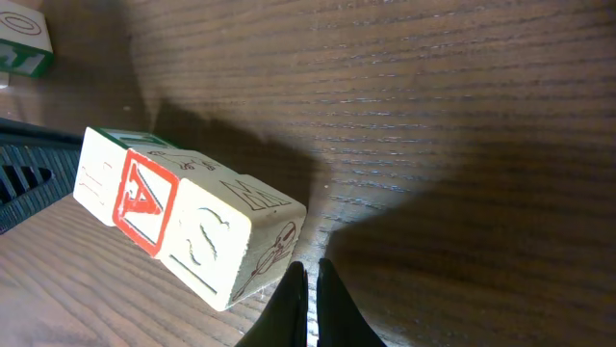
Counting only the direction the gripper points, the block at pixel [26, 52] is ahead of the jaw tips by 4.9 inches.
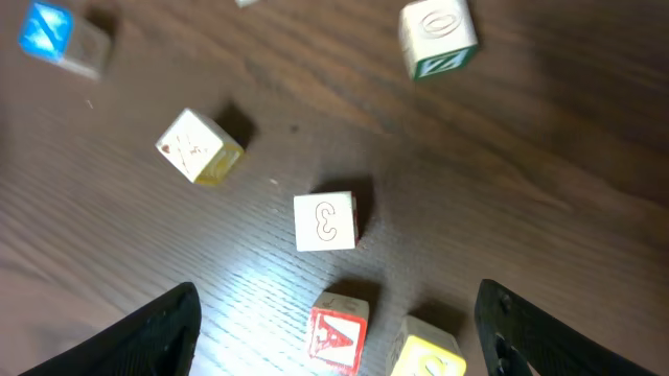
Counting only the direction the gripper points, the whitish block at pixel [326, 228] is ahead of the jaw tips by 3.0 inches.
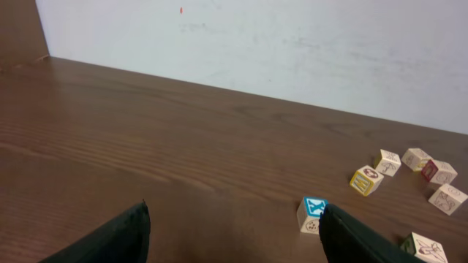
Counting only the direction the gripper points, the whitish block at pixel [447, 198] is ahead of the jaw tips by 7.7 inches.
